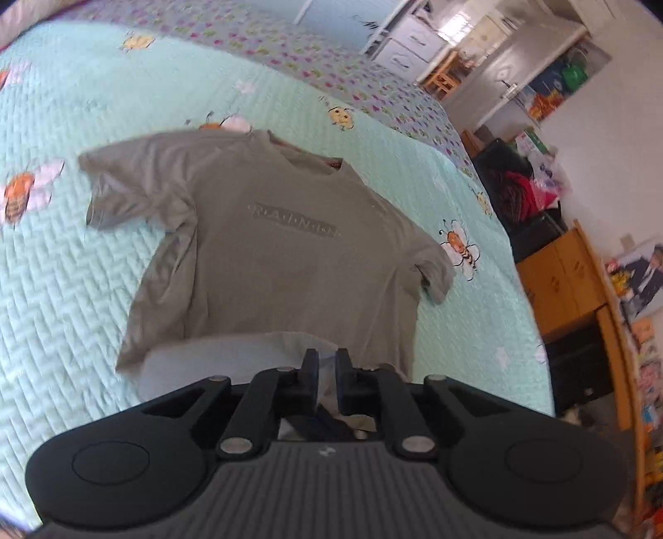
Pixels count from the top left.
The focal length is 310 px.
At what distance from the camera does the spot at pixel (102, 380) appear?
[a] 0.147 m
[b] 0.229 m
b
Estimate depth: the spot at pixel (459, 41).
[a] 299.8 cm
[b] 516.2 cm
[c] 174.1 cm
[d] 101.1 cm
a
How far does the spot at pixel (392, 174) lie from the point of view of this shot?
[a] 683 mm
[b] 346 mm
a
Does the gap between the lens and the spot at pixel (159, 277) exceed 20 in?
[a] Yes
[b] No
b
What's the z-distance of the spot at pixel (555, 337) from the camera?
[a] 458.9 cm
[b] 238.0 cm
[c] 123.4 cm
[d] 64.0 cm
c
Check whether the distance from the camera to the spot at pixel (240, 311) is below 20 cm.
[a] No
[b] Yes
a
